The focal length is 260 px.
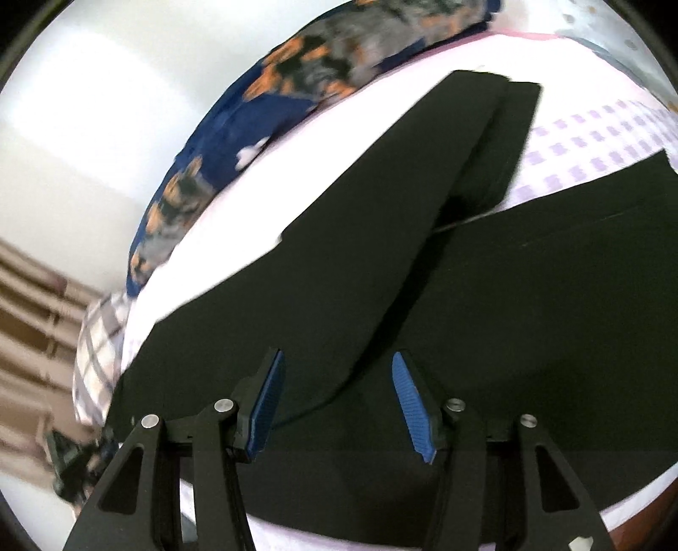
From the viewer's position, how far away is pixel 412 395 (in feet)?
0.276

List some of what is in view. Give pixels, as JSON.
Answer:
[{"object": "pants", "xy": [382, 263]}, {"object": "checked pillow", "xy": [100, 339]}]

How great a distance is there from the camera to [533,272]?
0.376ft

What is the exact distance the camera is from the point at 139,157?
44.3 cm

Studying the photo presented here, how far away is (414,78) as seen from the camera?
25.0 centimetres

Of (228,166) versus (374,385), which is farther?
(228,166)

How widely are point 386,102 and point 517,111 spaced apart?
16.1cm

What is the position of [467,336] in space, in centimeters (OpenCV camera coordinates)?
(7.0, 2.6, 12.6)

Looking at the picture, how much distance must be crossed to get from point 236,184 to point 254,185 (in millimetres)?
75

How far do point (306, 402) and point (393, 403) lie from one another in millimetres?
62

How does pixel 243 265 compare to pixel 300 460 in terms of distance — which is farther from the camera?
pixel 243 265

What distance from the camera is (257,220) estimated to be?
1.006ft

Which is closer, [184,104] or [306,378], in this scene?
[306,378]

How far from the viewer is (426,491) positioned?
102 millimetres

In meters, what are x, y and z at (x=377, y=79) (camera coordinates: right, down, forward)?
(0.061, -0.314, 0.297)

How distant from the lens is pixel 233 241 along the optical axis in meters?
0.327

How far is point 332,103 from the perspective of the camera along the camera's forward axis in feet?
1.086

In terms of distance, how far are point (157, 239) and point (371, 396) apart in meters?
0.567
